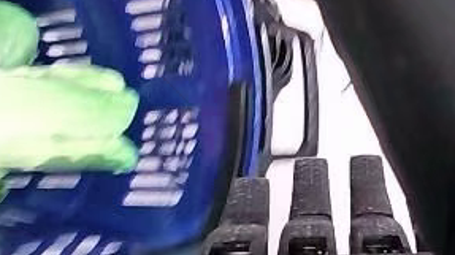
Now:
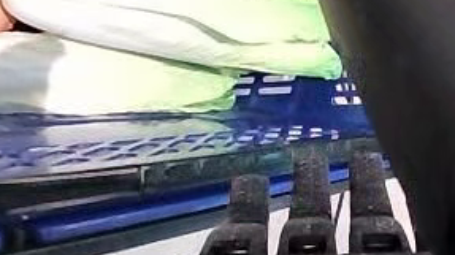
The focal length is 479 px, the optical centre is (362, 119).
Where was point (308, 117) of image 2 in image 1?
[98, 222]
